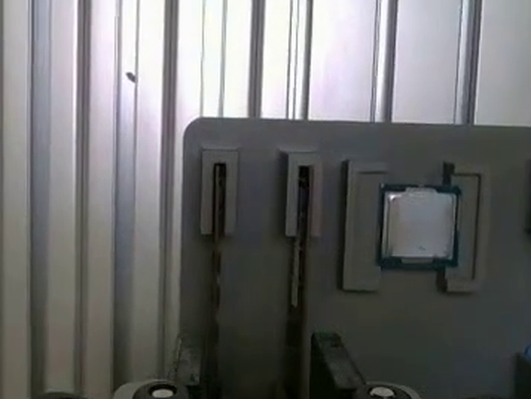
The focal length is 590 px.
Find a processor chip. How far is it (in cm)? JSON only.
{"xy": [420, 225], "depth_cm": 25.9}
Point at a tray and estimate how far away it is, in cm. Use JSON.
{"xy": [244, 146], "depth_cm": 26.6}
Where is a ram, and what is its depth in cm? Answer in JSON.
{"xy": [296, 273], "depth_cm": 26.5}
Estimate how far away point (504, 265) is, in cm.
27.2
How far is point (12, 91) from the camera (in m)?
0.271
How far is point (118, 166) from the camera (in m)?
0.275
